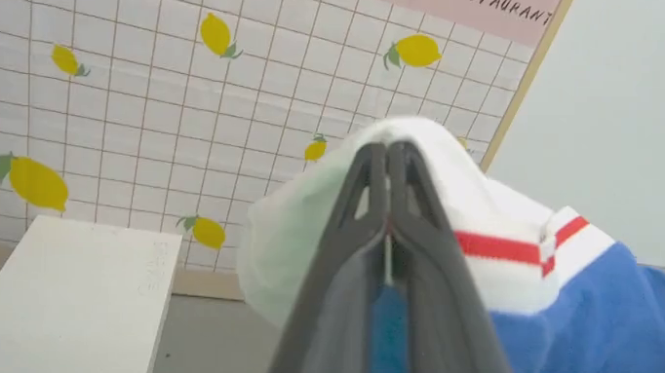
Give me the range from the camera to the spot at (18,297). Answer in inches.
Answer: about 26.6 inches
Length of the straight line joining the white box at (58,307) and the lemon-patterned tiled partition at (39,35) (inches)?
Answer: about 14.2 inches
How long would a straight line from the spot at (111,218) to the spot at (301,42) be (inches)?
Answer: about 16.8 inches
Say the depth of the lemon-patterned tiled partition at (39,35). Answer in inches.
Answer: about 24.3 inches
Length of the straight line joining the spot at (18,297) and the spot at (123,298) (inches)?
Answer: about 5.1 inches
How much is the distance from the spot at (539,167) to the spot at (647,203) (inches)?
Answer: about 14.8 inches
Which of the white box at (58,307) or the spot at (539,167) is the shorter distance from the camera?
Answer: the white box at (58,307)
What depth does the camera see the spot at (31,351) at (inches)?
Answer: about 24.5 inches
